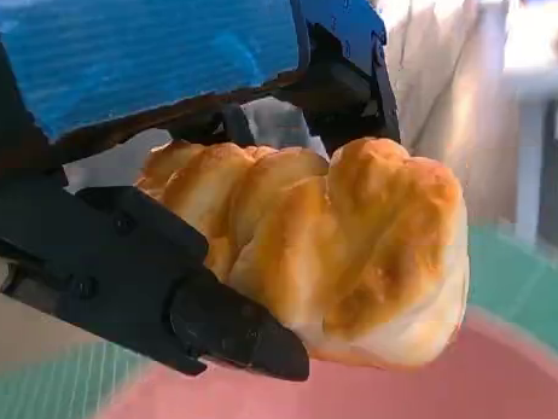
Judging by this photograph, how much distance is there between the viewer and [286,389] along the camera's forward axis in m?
0.24

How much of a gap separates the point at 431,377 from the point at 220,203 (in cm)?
14.5

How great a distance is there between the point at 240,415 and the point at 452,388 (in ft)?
0.34

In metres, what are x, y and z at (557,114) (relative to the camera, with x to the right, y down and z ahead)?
(0.535, -0.184, 0.872)

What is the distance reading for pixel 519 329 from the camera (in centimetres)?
33.1

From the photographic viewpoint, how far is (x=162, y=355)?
0.09 metres

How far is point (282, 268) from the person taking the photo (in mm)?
119

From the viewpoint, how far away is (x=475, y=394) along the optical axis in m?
0.20

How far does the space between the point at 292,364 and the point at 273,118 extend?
115.6 cm

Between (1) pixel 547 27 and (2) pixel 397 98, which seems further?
(2) pixel 397 98

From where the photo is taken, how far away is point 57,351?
410mm

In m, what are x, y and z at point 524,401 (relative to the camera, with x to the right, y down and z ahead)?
(0.099, 0.077, 0.183)

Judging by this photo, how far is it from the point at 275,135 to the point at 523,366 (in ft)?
3.69

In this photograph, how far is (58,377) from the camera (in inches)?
14.89

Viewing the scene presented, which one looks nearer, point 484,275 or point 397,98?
point 484,275

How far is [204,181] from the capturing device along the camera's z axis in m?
0.14

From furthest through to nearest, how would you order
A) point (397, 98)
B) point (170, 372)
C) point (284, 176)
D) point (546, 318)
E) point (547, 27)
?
1. point (397, 98)
2. point (547, 27)
3. point (546, 318)
4. point (170, 372)
5. point (284, 176)

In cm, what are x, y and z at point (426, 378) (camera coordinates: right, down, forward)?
(7.0, 8.0, 21.9)

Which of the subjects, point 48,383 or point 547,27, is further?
point 547,27

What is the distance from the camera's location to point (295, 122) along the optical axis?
1275mm

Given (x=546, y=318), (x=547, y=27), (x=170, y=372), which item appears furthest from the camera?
(x=547, y=27)

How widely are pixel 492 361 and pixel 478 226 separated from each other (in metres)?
0.30

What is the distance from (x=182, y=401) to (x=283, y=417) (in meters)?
0.05
